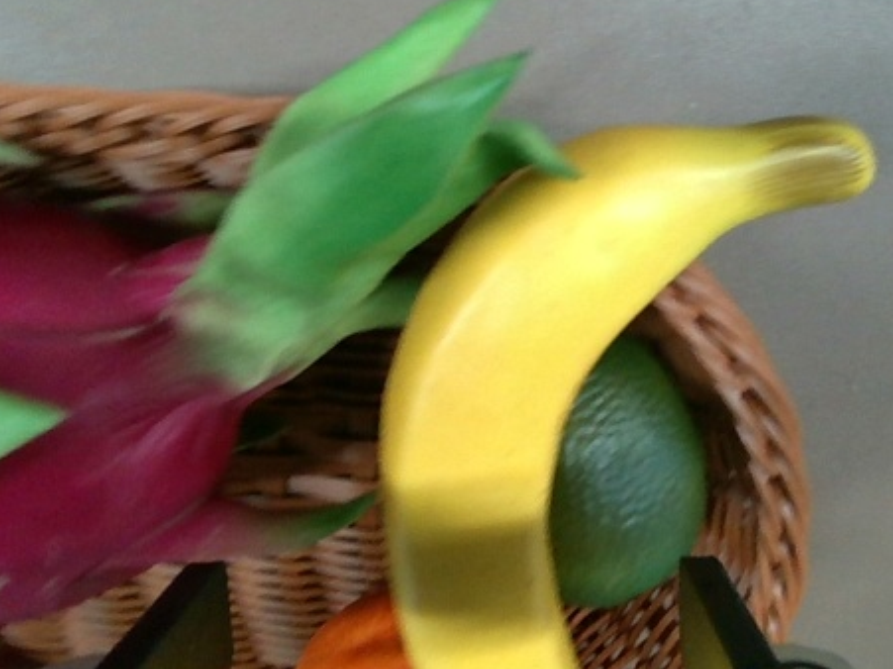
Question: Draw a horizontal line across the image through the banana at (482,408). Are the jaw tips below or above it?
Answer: below

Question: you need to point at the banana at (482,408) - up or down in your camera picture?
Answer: up

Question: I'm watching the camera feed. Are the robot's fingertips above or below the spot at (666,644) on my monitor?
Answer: above

